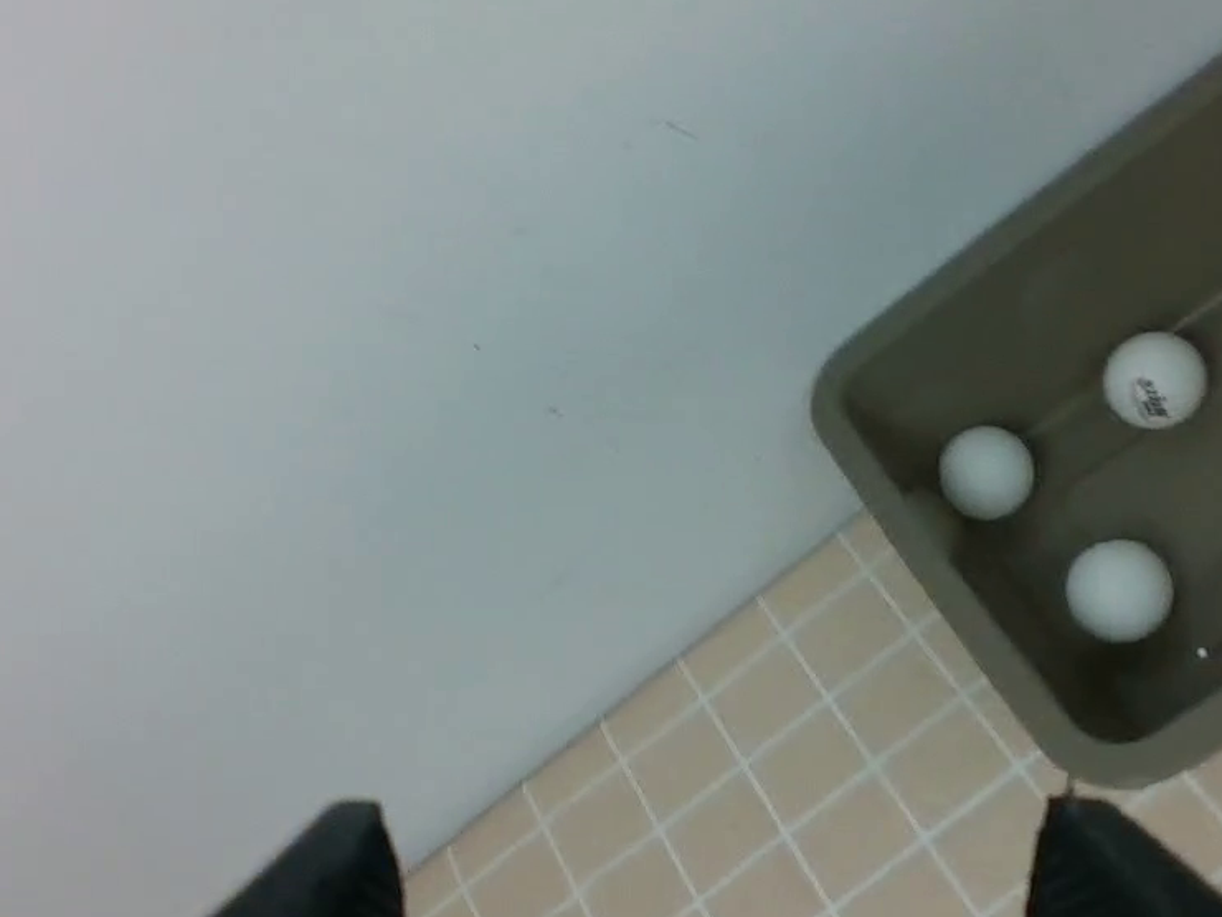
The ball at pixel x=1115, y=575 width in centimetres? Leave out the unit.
3.9
